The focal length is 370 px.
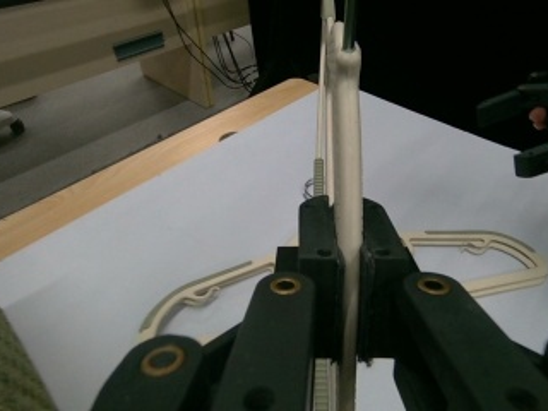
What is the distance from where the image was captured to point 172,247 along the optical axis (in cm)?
42.9

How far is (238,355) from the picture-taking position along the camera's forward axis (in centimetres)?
5.5

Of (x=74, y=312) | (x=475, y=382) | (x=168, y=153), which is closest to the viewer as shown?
(x=475, y=382)

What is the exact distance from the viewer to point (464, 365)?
0.164 ft

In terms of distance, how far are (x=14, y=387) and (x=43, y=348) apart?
114 mm

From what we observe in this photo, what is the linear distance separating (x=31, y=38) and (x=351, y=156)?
4.973ft

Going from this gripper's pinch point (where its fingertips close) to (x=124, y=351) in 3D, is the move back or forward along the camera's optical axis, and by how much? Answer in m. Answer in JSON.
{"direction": "forward", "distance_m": 0.230}

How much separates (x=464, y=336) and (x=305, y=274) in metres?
0.033

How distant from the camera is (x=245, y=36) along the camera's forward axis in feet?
6.973

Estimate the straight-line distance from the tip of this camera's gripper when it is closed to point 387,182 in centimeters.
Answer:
40.9

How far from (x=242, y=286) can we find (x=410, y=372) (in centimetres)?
32.6

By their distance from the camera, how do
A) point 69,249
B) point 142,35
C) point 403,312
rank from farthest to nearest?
point 142,35
point 69,249
point 403,312

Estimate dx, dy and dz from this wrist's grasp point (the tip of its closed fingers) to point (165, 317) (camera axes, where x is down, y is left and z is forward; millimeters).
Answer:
(101, 122, 253)

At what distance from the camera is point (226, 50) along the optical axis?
6.350 ft

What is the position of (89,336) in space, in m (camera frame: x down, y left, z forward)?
(0.121, 0.169, 0.355)

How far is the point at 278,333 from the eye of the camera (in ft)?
0.197

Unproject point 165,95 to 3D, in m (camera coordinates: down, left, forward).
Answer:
(-0.575, 0.561, 1.973)

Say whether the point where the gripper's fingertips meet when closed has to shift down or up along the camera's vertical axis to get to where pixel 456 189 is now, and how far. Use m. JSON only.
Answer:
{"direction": "up", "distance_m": 0.029}

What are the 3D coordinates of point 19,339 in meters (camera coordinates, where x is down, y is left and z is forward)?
(0.122, 0.231, 0.353)

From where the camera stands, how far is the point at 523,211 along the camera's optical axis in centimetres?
44.4

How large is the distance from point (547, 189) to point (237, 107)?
513 millimetres

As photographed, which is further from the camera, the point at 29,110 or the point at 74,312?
the point at 29,110

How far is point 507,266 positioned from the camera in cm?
38.9

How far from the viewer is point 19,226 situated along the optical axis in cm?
48.9

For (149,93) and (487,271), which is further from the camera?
(149,93)

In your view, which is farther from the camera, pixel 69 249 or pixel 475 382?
pixel 69 249

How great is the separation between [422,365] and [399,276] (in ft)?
0.061
